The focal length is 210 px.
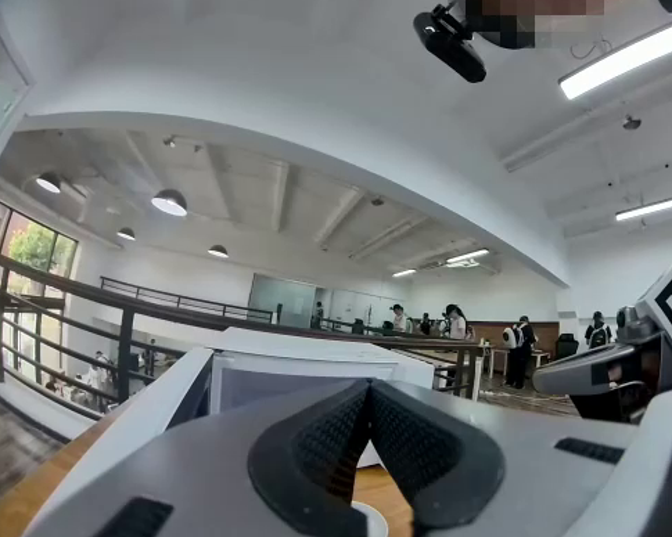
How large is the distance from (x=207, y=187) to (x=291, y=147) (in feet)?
11.868

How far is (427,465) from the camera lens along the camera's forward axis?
5.5 centimetres

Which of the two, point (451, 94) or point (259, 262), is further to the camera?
point (259, 262)

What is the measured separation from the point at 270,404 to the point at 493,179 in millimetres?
2994

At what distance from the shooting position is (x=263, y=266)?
5.067 metres

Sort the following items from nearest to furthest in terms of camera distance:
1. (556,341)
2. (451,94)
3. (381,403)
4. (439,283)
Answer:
(381,403), (451,94), (556,341), (439,283)

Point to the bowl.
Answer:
(374,528)

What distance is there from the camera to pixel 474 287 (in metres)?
4.532

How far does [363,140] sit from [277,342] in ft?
5.158

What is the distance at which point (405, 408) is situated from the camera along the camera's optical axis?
2.88 inches

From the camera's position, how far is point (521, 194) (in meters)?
2.245

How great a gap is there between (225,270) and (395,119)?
4.647m

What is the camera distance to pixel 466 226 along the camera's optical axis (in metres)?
1.794

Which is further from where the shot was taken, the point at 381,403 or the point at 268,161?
the point at 268,161

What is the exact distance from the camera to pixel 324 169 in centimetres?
146.6

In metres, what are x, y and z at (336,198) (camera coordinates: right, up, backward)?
(-0.018, 1.398, -4.100)

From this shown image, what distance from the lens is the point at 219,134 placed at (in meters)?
1.230

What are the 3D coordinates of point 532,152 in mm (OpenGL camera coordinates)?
(2420, 1550, -1783)
